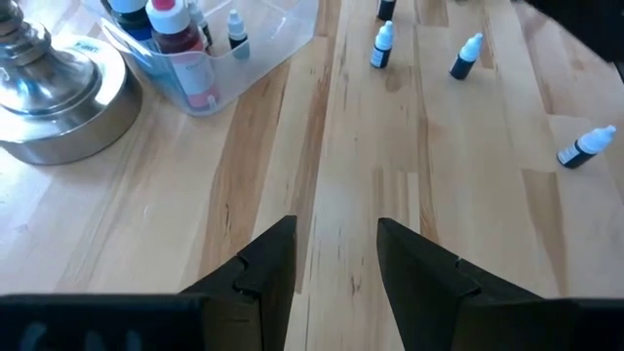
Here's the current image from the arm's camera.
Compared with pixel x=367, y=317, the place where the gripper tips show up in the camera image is higher.
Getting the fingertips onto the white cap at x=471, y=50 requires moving 14.6 cm to the right, 6.9 cm up and 24.2 cm forward.
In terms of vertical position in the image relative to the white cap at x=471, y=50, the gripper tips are further down.
